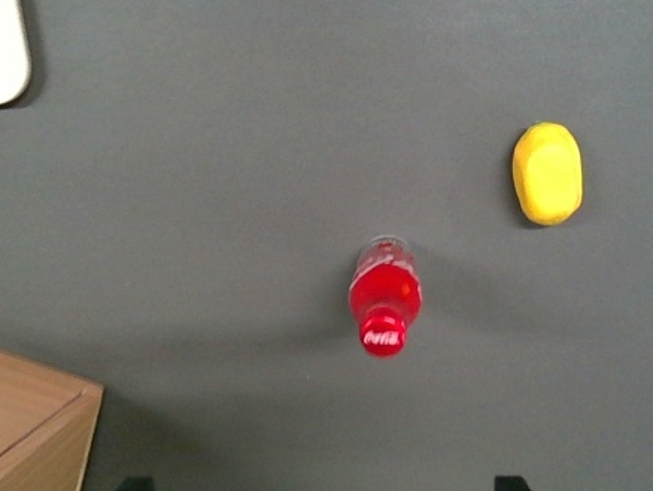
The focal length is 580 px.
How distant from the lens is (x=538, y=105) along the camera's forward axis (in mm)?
476

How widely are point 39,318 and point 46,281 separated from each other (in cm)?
3.9

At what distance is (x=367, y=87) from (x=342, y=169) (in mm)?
71

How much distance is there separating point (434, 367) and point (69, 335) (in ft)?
1.154

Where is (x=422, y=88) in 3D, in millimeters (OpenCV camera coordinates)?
(80, -129, 483)

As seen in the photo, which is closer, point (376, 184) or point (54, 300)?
point (376, 184)

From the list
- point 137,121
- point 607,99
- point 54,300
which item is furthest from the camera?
point 54,300

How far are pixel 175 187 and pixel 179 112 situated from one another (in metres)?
0.064

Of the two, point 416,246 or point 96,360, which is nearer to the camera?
point 416,246

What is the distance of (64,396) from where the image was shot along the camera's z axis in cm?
53.0

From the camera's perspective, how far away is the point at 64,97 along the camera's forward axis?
51.4 centimetres

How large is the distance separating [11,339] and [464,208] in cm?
45.0

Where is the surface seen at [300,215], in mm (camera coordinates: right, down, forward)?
(-22, -26, 514)

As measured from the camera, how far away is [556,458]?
53.7cm

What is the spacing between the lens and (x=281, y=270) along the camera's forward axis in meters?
0.526

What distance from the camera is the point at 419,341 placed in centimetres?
52.7

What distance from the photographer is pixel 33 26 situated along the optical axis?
0.505 meters

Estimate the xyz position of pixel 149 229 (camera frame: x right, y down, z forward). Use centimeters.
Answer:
(-15.9, -1.4, 53.0)

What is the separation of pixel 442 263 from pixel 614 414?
0.225 m

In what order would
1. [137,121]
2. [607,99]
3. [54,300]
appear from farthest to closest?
[54,300] > [137,121] > [607,99]

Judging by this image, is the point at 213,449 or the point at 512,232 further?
the point at 213,449

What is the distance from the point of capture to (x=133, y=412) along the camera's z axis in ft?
1.869

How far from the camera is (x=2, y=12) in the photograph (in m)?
0.502
